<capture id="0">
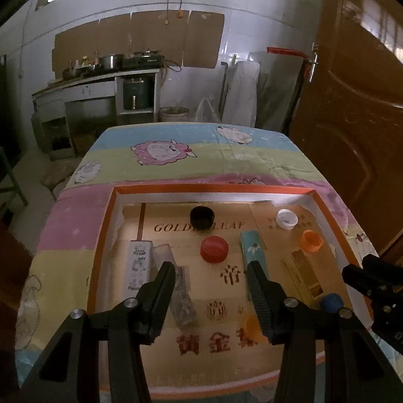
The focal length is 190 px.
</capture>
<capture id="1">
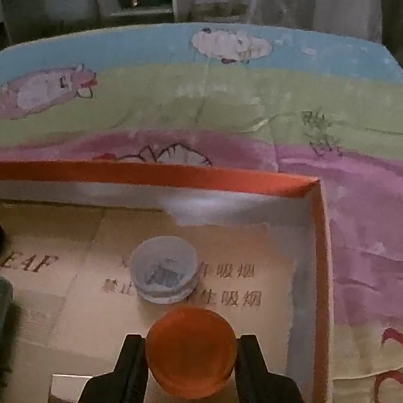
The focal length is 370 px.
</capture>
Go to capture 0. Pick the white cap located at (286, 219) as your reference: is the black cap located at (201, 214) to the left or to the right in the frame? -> left
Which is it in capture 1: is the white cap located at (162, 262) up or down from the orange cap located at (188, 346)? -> up
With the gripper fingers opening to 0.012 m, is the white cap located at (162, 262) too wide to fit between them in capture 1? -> yes
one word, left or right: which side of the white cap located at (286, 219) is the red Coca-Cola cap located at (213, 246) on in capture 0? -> left
